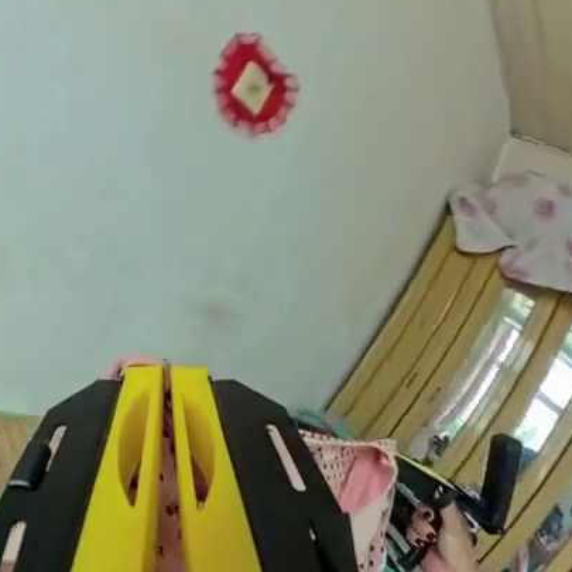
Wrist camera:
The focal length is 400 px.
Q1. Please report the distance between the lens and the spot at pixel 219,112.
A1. 114.5 cm or so.

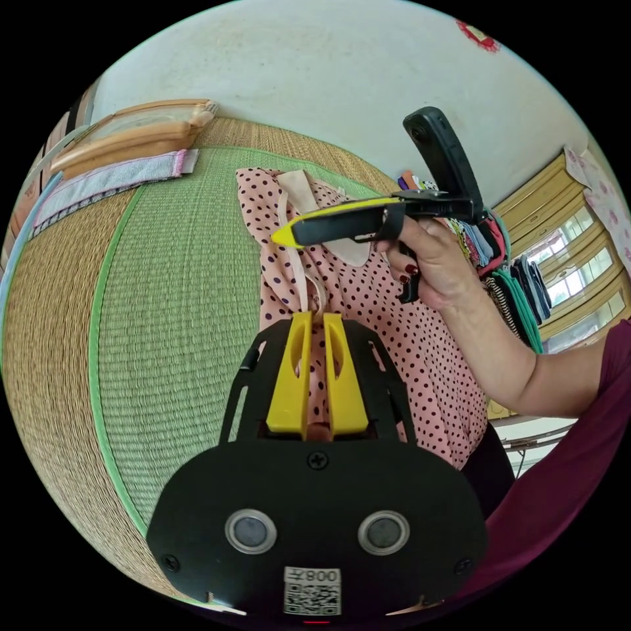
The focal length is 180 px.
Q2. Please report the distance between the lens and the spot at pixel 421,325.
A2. 36.0 cm or so.

